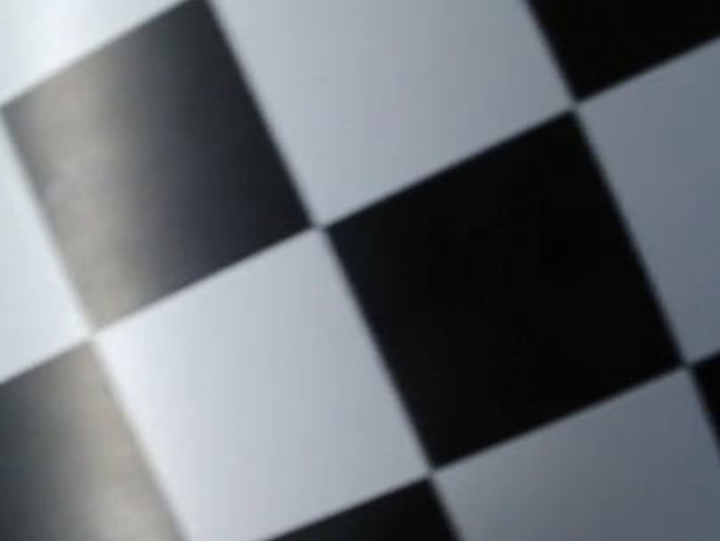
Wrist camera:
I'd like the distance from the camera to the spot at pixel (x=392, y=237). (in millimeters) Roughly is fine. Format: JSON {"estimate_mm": 102}
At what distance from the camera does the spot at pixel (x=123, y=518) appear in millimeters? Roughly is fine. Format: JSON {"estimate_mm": 110}
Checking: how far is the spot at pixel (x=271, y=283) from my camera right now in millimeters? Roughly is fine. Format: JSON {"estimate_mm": 105}
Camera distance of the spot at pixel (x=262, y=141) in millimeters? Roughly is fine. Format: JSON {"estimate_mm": 104}
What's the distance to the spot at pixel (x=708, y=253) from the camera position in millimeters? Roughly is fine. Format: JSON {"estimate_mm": 98}
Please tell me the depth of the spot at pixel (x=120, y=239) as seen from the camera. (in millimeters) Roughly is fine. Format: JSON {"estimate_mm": 107}
